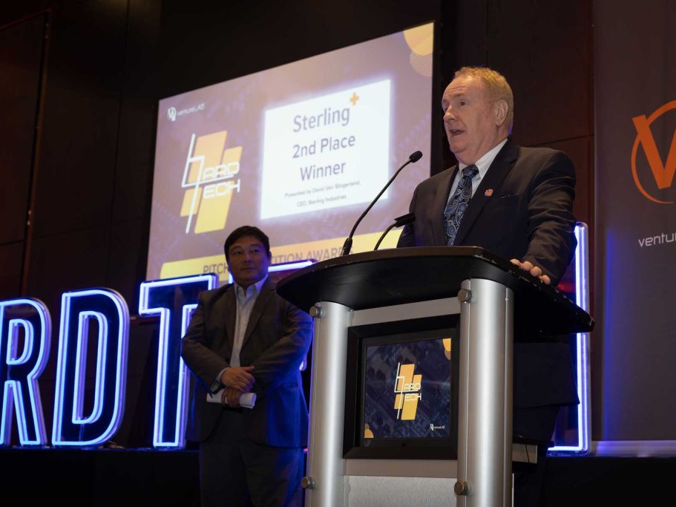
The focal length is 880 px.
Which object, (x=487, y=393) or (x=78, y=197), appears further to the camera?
(x=78, y=197)

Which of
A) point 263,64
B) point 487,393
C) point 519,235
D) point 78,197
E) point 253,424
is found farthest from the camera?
point 78,197

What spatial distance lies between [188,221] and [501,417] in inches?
160

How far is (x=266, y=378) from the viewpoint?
10.9 feet

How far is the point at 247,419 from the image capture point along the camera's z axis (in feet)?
10.9

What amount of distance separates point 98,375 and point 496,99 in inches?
141

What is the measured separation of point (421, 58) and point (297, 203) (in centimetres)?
102

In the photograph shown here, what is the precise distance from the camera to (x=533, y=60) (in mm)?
4308

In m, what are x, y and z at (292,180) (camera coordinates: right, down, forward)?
(-0.25, -0.40, 4.85)

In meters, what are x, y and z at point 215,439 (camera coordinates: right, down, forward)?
(-0.47, 0.71, 3.35)

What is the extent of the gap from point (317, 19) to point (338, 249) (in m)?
1.44

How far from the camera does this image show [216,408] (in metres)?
3.36

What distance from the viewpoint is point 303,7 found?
5.16 m

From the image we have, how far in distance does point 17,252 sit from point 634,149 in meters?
4.62

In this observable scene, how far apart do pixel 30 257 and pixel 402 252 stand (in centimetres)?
551

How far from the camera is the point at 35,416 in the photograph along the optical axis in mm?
5265

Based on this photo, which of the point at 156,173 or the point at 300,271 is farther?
the point at 156,173

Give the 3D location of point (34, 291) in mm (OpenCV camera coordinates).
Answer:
(-2194, 274, 6319)

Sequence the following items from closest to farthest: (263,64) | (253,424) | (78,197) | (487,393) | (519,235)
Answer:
(487,393)
(519,235)
(253,424)
(263,64)
(78,197)

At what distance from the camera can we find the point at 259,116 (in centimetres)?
513

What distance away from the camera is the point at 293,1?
523 centimetres

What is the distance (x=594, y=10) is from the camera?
405 centimetres

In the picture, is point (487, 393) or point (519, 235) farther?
point (519, 235)
